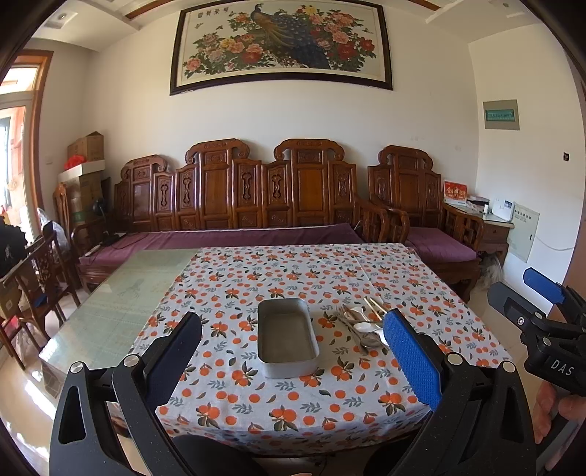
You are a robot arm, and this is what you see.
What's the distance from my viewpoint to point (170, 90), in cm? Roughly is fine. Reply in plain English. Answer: The z-distance from the camera to point (170, 90) is 131 cm.
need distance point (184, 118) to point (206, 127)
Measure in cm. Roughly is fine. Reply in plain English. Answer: The 3D distance between point (184, 118) and point (206, 127) comes to 23 cm.
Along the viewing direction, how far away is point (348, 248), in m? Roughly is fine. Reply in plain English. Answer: Point (348, 248) appears at a camera distance of 1.00 m.
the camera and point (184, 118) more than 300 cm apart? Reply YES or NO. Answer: NO
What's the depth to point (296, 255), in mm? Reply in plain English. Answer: Point (296, 255) appears at a camera distance of 939 mm.
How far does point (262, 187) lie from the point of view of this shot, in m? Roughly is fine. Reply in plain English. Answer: The distance between the lens and point (262, 187) is 1.60 m.
